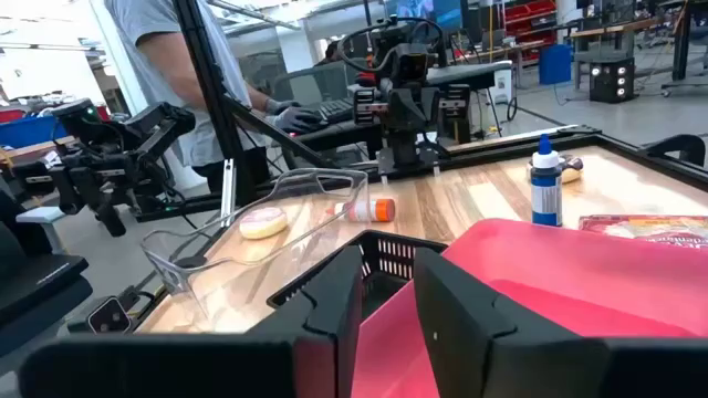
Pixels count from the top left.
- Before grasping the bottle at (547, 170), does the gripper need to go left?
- no
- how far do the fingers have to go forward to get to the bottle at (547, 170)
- roughly 23.9 cm
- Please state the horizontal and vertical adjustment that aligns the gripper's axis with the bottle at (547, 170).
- right by 17.6 cm and down by 3.9 cm
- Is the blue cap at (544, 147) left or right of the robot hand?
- right
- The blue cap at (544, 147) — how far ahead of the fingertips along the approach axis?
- roughly 25.2 cm
